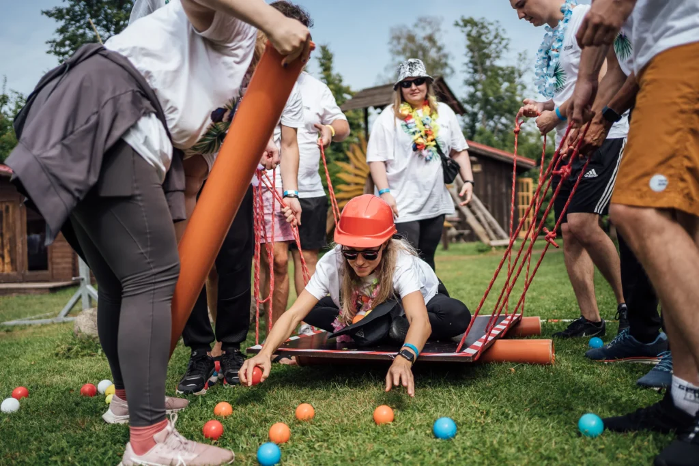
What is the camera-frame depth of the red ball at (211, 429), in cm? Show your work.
Edge pixels: (202, 430), (223, 430)
Actual span across the view ≈ 9.1 cm
Span in the image = 223 - 202 = 21 px
Focal length ≈ 600 px
Distance from the camera = focal length * actual span / span in the image = 600 * 9.1 / 21 = 260.0 cm
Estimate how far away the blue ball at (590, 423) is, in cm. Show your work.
Edge pixels: (577, 425), (603, 425)
Actual span across the view ≈ 10.0 cm
Span in the image = 603 - 577 = 26 px
Distance from the camera = focal length * actual span / span in the image = 600 * 10.0 / 26 = 230.8 cm
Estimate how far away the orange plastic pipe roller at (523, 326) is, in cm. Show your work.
Edge pixels: (507, 332), (541, 329)
Actual span across the view ≈ 25.6 cm
Span in the image = sqrt((541 - 507)^2 + (332 - 329)^2) = 34 px
Distance from the camera = focal length * actual span / span in the image = 600 * 25.6 / 34 = 451.8 cm
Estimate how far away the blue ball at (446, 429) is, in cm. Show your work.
Edge pixels: (432, 428), (456, 428)
Actual span across the view ≈ 9.6 cm
Span in the image = 456 - 432 = 24 px
Distance from the camera = focal length * actual span / span in the image = 600 * 9.6 / 24 = 240.0 cm
